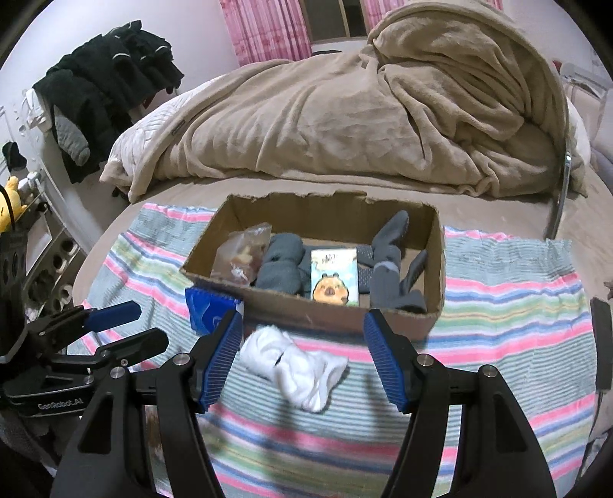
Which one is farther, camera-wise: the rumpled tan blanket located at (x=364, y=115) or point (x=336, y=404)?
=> rumpled tan blanket located at (x=364, y=115)
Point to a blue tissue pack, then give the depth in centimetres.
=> (x=208, y=310), 22.2 cm
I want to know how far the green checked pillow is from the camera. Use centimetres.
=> Green checked pillow not found
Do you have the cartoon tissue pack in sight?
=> Yes
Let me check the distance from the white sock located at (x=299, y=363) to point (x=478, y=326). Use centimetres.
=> 17.8
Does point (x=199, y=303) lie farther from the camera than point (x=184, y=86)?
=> No
